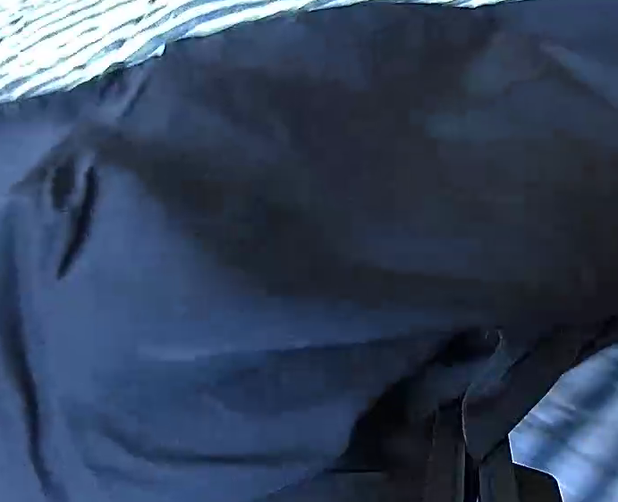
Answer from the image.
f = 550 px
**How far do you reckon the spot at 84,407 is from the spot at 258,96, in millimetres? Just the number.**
148

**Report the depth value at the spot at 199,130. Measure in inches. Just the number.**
8.9

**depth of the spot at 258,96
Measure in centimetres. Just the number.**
23.9

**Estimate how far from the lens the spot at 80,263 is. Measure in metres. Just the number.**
0.180

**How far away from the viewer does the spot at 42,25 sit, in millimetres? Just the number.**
336

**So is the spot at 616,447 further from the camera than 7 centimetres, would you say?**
yes

